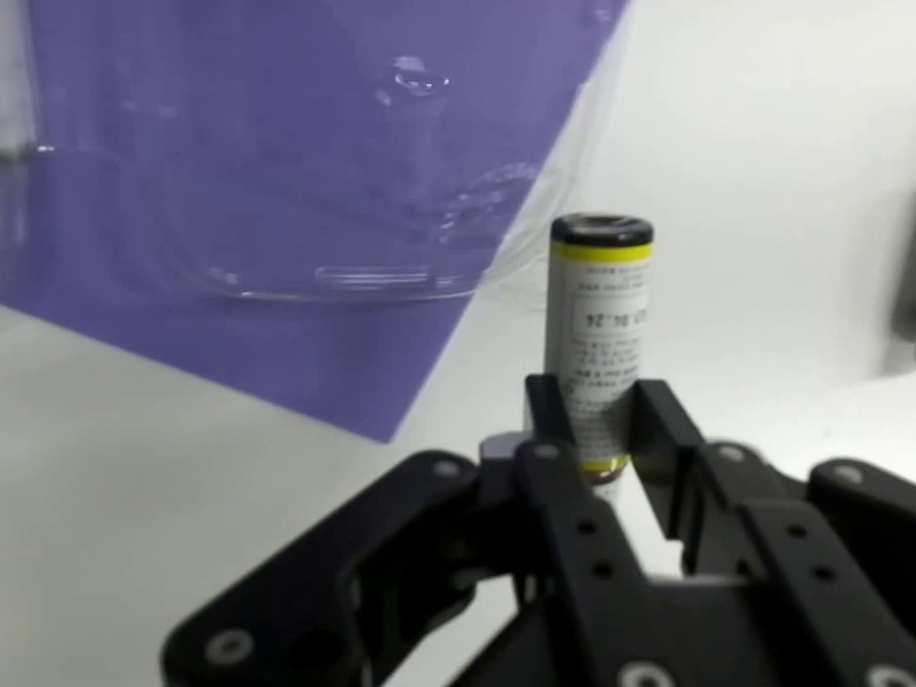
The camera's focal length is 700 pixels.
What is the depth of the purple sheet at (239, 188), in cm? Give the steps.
Actual size ≈ 16.5 cm
Endpoints: (34, 164), (511, 221)
Apparent size = sqrt((511 - 34)^2 + (221 - 164)^2) = 480 px
Depth = focal length * actual size / apparent size = 700 * 16.5 / 480 = 24.1 cm
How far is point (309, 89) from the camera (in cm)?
23.1
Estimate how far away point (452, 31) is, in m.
0.225
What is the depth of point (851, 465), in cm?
12.3
